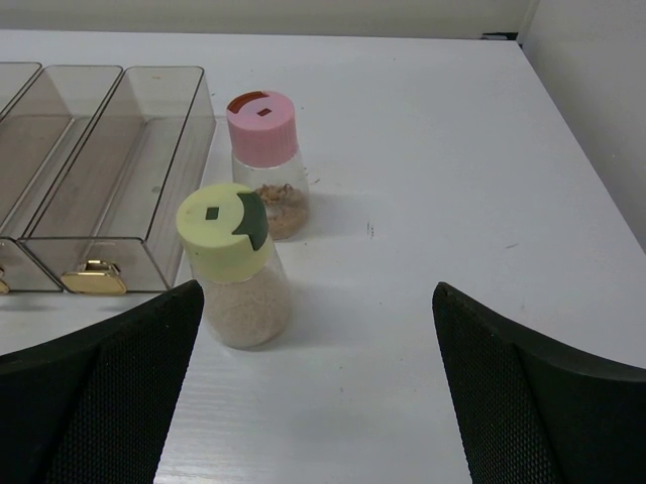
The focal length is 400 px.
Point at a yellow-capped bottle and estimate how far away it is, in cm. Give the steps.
Pixel: (223, 227)
Edges: (195, 277), (276, 251)
Size in the image = sqrt((276 - 195)^2 + (277 - 251)^2) = 85 px
Real size: about 4.7 cm
Distance = focal length * real size / size in the image = 400 * 4.7 / 85 = 22.1 cm
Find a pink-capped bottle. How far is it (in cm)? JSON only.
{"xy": [260, 116], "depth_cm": 26.1}
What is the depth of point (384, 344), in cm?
27.8
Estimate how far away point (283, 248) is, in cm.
32.8
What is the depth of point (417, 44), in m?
0.56
